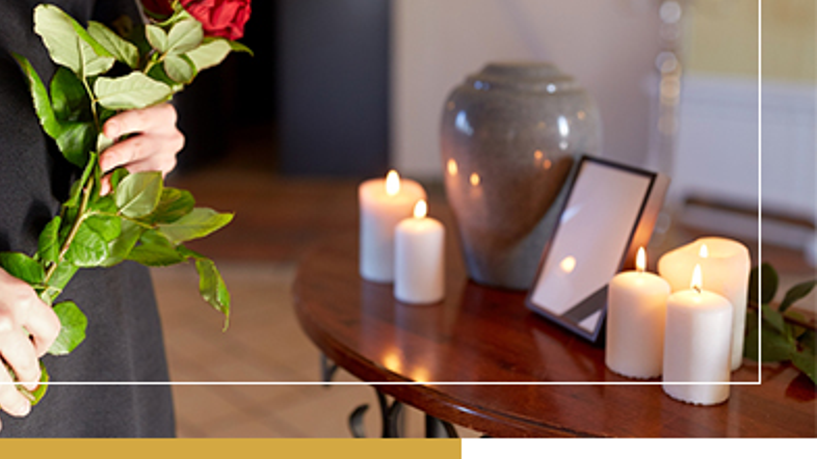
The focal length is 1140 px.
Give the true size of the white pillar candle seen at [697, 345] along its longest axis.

0.13 m

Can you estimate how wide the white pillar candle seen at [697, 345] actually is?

0.06 m

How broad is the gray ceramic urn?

0.19 m

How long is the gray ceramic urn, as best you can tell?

0.27 m

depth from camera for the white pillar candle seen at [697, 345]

1.09 m

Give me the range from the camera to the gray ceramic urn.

1.32 m

